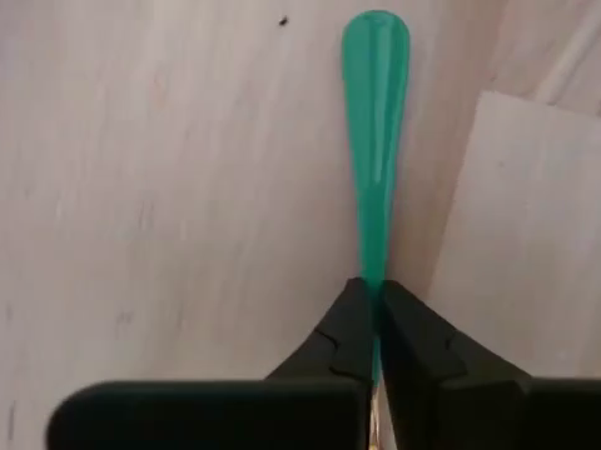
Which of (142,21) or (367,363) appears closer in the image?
(367,363)

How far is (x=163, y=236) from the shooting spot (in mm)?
105

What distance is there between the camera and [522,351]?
0.10 m

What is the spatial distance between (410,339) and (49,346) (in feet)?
0.31

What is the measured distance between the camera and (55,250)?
109 mm

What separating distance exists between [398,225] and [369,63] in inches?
1.53

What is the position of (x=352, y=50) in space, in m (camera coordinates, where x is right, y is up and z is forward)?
(0.012, 0.041, 0.094)

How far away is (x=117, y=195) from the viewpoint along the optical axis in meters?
0.11

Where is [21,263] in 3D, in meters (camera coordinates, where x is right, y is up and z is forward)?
(-0.072, -0.010, 0.111)

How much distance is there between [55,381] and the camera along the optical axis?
112 millimetres

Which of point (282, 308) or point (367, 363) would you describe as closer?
point (367, 363)

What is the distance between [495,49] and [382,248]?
5.5cm

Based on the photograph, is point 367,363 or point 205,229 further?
point 205,229

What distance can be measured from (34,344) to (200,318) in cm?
4.5

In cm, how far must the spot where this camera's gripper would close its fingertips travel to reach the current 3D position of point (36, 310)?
8.9

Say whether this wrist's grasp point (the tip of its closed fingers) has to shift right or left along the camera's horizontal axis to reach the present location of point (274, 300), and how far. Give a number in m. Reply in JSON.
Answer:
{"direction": "left", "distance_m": 0.026}

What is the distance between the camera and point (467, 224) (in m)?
0.10

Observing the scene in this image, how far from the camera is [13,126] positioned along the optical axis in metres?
0.11

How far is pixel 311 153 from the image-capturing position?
10.0 centimetres

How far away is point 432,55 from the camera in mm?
94

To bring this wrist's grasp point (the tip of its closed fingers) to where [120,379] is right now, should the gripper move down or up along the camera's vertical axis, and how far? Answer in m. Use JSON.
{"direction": "down", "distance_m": 0.021}

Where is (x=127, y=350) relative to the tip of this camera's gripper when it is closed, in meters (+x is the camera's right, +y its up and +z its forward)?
(-0.065, -0.013, 0.001)

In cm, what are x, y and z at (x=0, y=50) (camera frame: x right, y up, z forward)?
(-7.4, 4.3, 10.8)

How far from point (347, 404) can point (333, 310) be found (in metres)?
0.05

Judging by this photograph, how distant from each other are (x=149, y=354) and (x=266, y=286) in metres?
0.04
